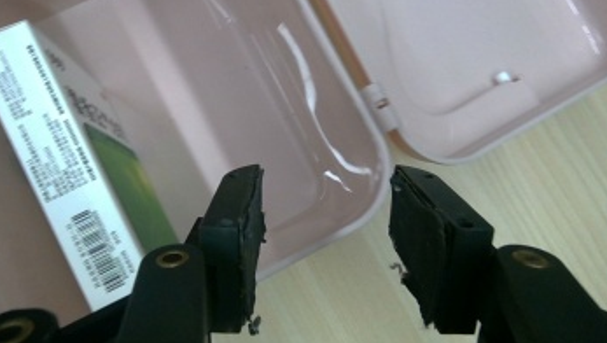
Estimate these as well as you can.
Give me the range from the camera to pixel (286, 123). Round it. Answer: 11 in
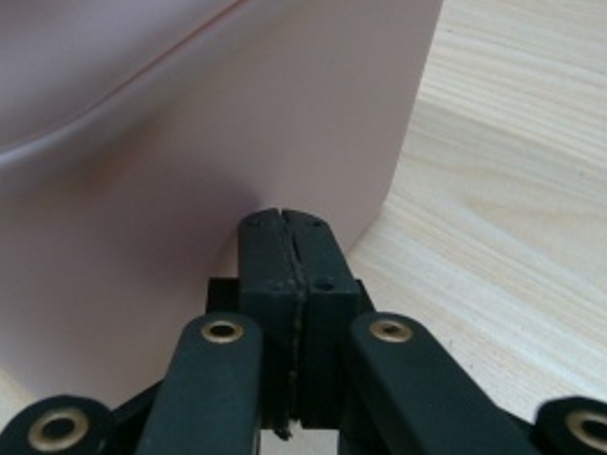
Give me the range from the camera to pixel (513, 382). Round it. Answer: 7 in
